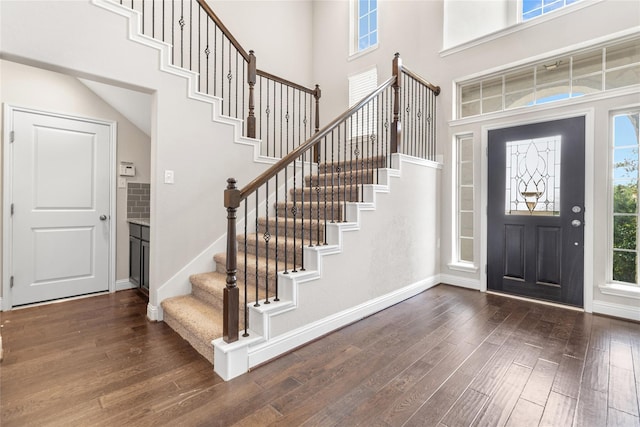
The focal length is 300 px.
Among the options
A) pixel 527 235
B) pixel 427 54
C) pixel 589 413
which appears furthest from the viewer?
pixel 427 54

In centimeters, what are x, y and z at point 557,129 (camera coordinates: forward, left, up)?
(314, -252, 89)

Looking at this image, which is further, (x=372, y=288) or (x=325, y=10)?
(x=325, y=10)

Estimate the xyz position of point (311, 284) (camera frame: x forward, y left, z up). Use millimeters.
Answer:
(2346, 67, -563)

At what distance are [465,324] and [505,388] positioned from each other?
0.94m

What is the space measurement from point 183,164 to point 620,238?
4332mm

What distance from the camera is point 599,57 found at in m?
3.00

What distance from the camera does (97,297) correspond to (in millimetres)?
3475

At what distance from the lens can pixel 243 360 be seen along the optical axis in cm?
193

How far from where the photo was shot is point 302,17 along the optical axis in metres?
5.41

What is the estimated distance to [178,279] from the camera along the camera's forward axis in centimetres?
288

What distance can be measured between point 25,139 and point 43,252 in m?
1.23

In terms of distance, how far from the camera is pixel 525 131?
131 inches

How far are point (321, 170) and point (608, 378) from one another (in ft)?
11.2

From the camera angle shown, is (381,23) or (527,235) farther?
(381,23)

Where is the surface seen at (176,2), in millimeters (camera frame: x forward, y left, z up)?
(3818, 1853, 2724)

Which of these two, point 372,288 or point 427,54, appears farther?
point 427,54

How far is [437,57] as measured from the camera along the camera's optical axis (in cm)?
402

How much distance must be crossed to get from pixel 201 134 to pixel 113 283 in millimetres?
2278

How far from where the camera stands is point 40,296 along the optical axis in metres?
3.25

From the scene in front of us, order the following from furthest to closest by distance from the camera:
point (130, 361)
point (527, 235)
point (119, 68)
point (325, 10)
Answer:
point (325, 10) → point (527, 235) → point (119, 68) → point (130, 361)

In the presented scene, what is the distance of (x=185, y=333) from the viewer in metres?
2.38

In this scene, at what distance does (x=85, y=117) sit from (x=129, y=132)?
0.47 m
